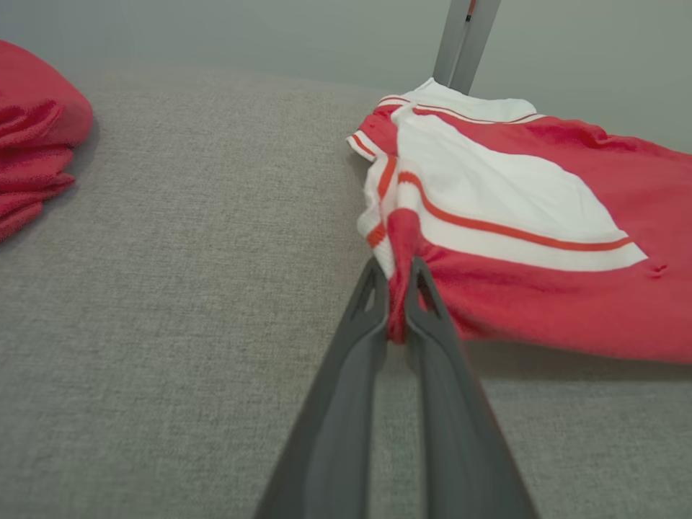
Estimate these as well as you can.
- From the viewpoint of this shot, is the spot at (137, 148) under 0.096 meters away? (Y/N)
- N
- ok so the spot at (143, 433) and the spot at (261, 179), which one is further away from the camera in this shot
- the spot at (261, 179)
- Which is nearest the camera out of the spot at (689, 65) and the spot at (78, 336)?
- the spot at (78, 336)
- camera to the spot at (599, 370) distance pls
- 0.147 meters
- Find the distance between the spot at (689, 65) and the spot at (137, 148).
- 0.881 meters
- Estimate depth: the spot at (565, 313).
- 0.144 meters
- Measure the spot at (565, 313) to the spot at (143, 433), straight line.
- 0.168 meters
